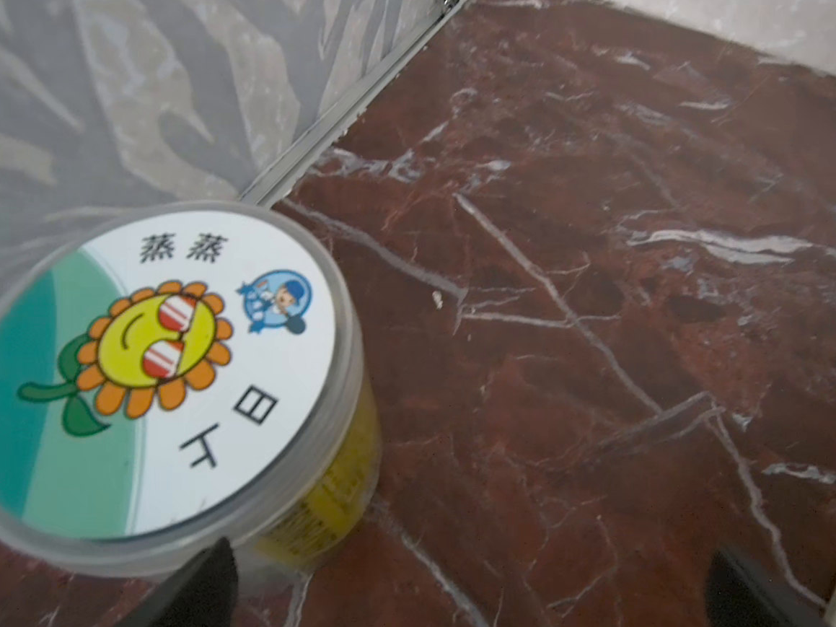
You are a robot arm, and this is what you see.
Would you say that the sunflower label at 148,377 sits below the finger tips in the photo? no
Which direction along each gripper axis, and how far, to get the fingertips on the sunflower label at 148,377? left 2.7 in; up 1.1 in; forward 0.9 in
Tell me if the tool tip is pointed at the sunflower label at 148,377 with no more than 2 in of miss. no
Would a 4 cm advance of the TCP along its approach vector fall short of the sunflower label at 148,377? no
